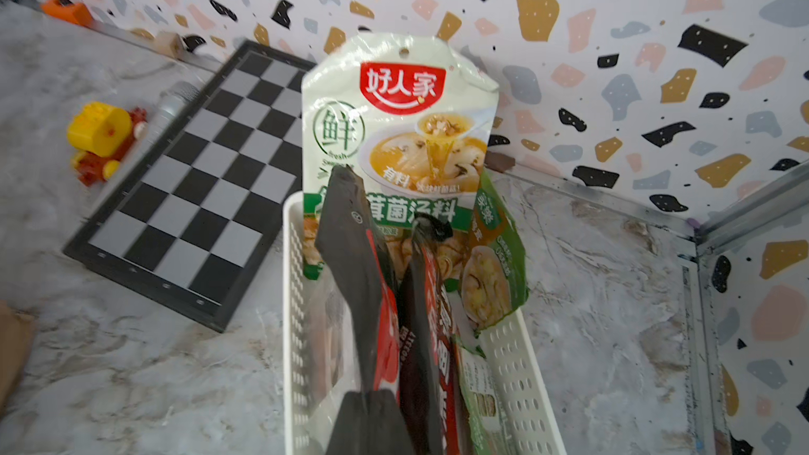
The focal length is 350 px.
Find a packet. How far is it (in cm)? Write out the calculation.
Position in the image: (400, 100)
Edge pixels: (303, 152), (482, 166)
Span in pixels = sqrt((482 - 303)**2 + (166 - 152)**2) = 180 px
True span ~ 17.4 cm
Distance = focal length * true span / span in pixels = 350 * 17.4 / 180 = 33.8 cm
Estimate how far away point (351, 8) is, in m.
0.44
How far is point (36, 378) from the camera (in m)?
0.35
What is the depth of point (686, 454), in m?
0.35
